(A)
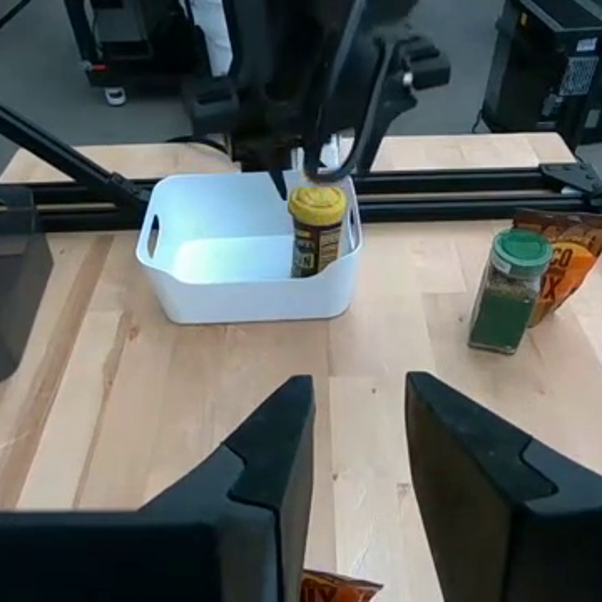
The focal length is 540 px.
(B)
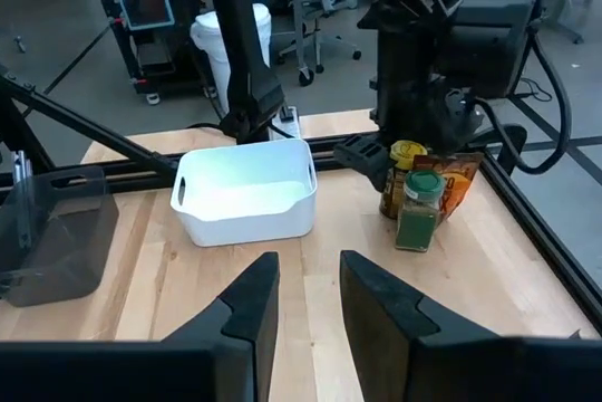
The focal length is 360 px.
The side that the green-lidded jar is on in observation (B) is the right.
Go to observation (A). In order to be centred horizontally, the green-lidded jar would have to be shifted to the left.
